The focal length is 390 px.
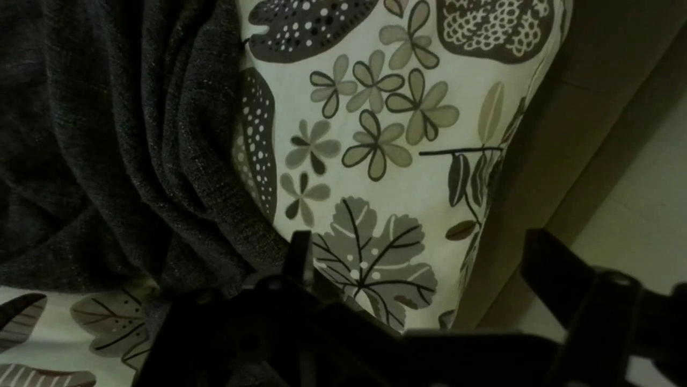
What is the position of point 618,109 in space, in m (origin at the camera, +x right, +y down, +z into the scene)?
(0.284, -0.090, 0.411)

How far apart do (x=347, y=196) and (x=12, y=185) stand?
40.7 centimetres

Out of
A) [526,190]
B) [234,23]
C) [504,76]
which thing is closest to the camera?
[504,76]

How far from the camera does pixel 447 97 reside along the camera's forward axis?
1.019ft

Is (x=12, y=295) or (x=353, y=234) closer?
(x=353, y=234)

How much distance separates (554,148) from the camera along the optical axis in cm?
42.3

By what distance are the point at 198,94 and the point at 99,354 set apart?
0.340m

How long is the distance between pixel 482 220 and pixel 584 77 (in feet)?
0.641

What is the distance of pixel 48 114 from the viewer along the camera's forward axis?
467 millimetres

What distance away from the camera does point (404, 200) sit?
0.314 m

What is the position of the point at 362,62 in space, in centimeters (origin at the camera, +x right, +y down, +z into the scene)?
(1.4, -11.2, 32.7)

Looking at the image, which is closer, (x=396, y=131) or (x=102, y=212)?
(x=396, y=131)

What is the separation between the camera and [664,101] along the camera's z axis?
43.7 cm

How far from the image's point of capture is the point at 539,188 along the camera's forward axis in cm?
44.2

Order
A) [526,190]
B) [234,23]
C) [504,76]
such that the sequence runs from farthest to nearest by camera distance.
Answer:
[526,190] → [234,23] → [504,76]

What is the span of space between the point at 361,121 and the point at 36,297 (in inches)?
16.99

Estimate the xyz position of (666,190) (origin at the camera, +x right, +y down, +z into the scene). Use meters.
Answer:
(0.381, -0.008, 0.468)

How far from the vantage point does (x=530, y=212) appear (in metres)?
0.455

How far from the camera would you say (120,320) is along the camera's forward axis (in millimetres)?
482

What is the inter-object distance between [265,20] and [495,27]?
0.203 m

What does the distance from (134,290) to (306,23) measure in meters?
0.388

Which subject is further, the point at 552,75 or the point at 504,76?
the point at 552,75

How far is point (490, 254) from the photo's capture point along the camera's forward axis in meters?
0.475
